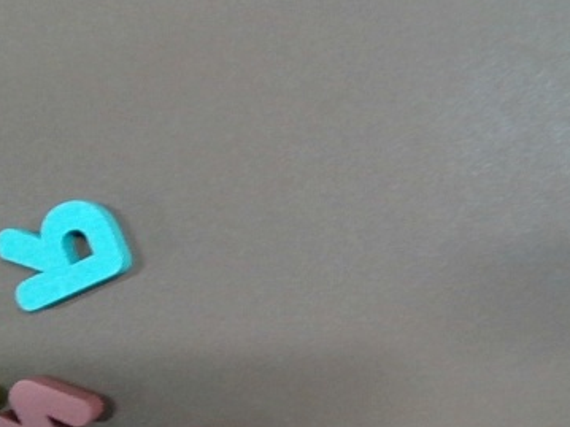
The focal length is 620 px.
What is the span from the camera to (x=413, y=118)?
178 mm

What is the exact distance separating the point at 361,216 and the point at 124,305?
0.246 feet

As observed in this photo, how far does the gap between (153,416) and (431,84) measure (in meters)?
0.126

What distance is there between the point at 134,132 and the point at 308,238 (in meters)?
0.062

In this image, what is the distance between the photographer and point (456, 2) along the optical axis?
0.588 ft

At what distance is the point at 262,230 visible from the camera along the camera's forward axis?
7.10 inches

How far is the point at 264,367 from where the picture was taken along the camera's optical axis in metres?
0.177

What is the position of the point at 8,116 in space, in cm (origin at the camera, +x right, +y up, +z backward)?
(-8.4, 2.9, -19.3)

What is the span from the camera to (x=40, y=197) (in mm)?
189

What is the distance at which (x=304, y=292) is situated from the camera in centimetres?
17.7

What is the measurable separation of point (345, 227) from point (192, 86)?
2.44 inches

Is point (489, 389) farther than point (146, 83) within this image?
No

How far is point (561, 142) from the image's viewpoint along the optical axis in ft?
0.564

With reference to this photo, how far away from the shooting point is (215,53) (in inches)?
7.35

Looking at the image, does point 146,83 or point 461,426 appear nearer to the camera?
point 461,426

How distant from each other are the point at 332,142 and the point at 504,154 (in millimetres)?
49

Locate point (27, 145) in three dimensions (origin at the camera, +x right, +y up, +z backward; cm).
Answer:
(-7.8, 2.1, -19.1)

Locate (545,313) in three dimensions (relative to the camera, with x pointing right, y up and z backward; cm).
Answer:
(7.3, -2.8, -16.8)

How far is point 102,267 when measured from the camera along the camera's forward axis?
0.179 m
